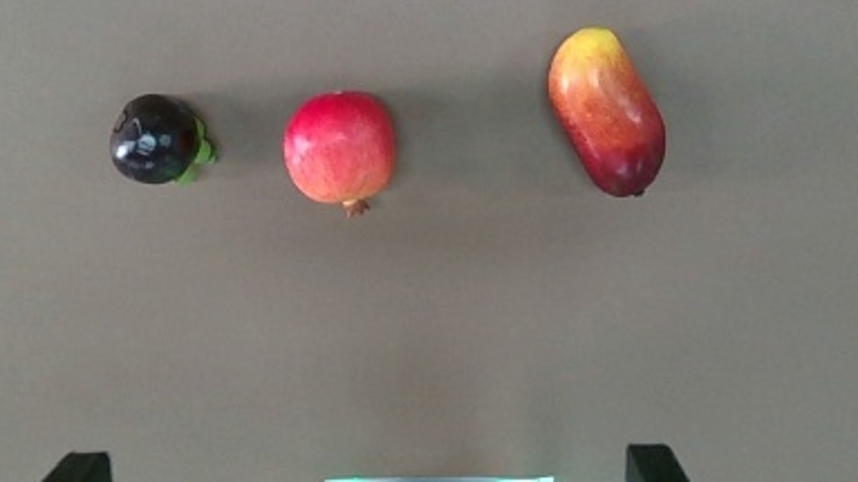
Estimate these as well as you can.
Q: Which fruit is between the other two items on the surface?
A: The pomegranate
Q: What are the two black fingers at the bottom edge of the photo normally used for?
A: Gripping and picking up objects
Q: How long is the red-yellow mango located at (605, 108) from one end to the other? Give it in centimetres. Round it. Leave out the unit.
A: 11
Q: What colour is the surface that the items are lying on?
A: The surface is a plain greyish brown.
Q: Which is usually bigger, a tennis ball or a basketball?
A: A basketball
Q: What's the actual width across the small dark fruit located at (160, 140)? Give it in centimetres. Round it. Leave out the unit.
A: 7
